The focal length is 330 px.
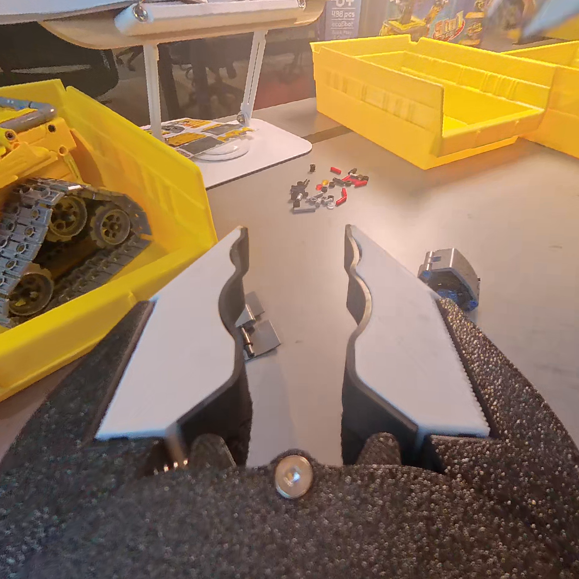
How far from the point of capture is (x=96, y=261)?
28.9cm

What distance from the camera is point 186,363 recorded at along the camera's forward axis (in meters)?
0.078

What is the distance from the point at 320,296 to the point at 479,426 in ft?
0.679

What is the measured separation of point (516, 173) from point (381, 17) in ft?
1.240

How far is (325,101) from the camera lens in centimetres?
53.9

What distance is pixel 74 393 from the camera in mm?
72

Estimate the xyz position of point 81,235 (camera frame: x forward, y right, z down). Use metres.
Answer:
(0.283, -0.172, -0.047)

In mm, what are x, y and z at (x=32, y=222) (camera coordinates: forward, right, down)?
(223, -167, -46)

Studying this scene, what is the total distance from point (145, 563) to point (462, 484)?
4.8 centimetres

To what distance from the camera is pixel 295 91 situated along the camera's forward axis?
1.581 metres

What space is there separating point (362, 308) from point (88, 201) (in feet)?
0.867

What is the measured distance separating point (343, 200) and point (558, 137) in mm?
348

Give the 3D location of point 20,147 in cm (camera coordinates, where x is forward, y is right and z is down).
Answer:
(20.8, -16.5, -8.9)

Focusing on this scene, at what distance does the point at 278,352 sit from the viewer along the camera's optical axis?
0.235 metres

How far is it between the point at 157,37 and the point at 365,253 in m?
0.325

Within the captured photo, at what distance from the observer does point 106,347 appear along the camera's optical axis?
8.2 centimetres

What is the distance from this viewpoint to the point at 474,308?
10.10 inches

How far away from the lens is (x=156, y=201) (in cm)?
27.5
